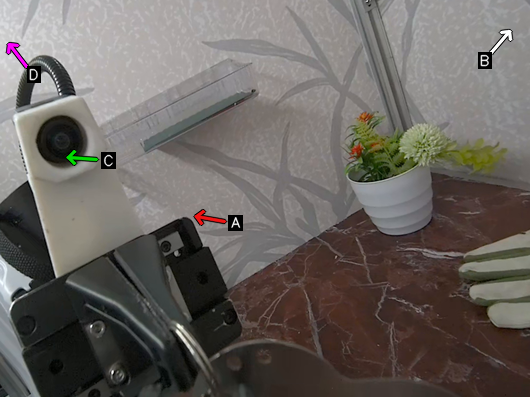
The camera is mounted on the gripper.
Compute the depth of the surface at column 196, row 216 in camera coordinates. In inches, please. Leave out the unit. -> 30.4
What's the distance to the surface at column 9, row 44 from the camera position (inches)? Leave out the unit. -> 22.3
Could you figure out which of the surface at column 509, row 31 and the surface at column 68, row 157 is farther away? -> surface at column 509, row 31
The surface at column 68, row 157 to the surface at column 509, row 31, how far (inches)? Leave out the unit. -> 26.9
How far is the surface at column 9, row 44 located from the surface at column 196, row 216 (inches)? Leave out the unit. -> 19.0
